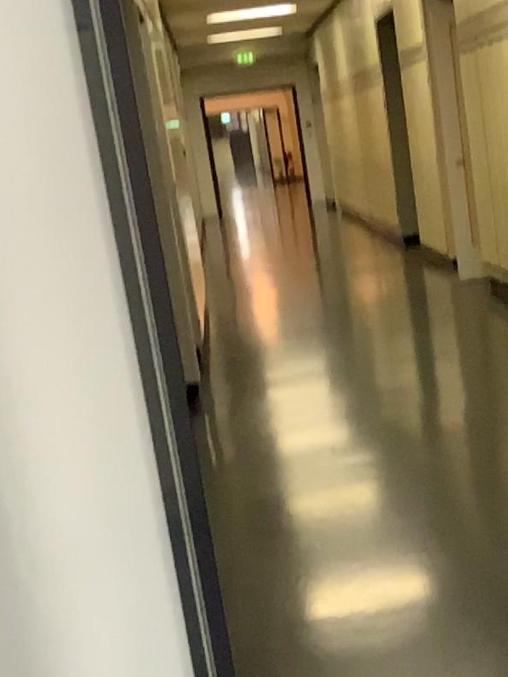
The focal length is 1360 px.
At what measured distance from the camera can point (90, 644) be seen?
2.69 metres

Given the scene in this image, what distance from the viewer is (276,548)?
474cm

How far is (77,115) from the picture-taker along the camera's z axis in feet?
8.27

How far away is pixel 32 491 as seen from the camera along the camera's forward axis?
2639 mm

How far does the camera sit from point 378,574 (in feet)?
14.2

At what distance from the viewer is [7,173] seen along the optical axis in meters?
2.55

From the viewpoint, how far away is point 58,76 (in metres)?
2.53

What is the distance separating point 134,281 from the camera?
2.56m
